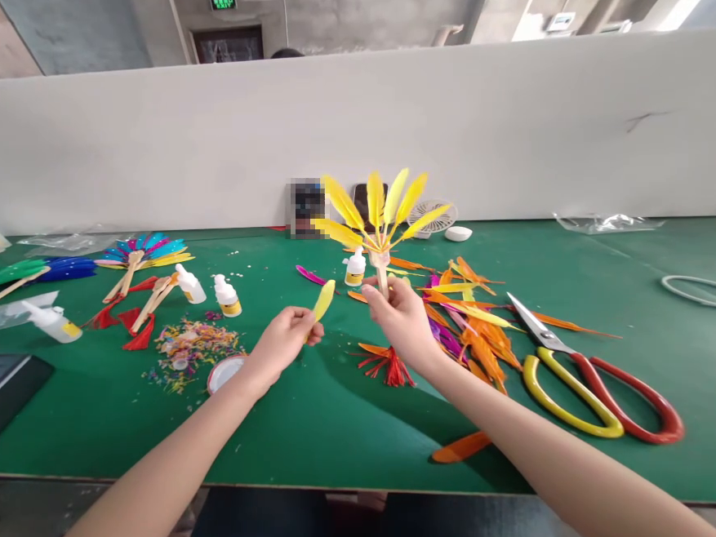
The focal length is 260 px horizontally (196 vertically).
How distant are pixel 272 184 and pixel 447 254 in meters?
0.465

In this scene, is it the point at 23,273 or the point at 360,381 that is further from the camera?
the point at 23,273

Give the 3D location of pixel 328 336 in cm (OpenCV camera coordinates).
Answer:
(-4.1, 12.4, 36.6)

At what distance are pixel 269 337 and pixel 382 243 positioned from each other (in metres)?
0.184

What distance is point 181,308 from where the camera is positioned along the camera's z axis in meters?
0.373

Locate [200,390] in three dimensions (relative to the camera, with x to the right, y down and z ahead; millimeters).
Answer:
(-179, 189, 270)

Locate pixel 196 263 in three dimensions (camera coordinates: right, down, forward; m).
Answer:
(-0.341, -0.015, 0.498)

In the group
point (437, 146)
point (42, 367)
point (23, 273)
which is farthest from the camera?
point (437, 146)

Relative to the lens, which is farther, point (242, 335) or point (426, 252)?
point (426, 252)

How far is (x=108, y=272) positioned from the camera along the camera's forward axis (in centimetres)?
43.9

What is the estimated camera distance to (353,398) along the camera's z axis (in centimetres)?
29.3

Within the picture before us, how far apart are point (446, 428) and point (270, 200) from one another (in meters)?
0.636

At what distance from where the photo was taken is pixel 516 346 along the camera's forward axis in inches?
15.96

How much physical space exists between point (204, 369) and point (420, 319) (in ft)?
0.876

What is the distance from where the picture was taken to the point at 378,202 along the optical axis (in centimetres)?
30.0

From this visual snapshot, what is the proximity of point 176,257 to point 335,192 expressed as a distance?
0.439m

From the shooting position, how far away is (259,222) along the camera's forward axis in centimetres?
62.9

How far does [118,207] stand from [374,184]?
2.300 ft

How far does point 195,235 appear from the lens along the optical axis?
1.912ft

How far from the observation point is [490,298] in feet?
1.619

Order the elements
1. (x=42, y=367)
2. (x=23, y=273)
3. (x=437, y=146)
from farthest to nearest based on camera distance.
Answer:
1. (x=437, y=146)
2. (x=23, y=273)
3. (x=42, y=367)

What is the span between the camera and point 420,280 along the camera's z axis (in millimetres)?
511

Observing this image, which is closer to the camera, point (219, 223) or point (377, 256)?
point (377, 256)
